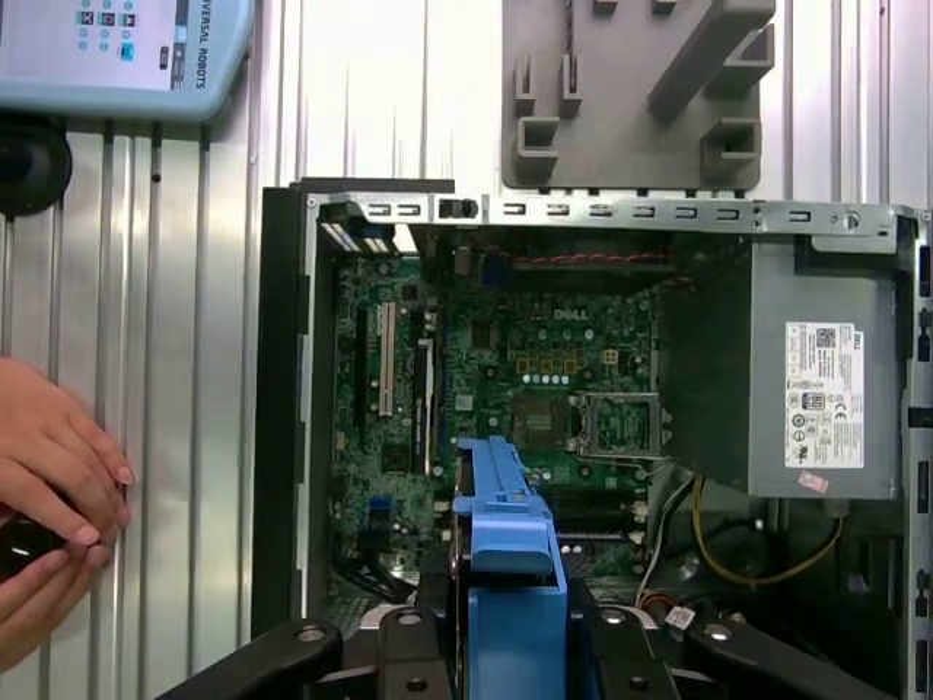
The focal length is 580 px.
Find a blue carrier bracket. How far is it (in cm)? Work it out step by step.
Position in the image: (516, 597)
Edges: (472, 572), (562, 565)
Size in the image = √((562 - 472)² + (572 - 565)²) = 90 px
Actual size ≈ 2.1 cm
Depth = focal length × actual size / size in the image = 580 × 2.1 / 90 = 13.5 cm
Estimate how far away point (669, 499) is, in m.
0.440
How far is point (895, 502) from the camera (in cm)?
30.4
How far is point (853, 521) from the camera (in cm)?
34.1
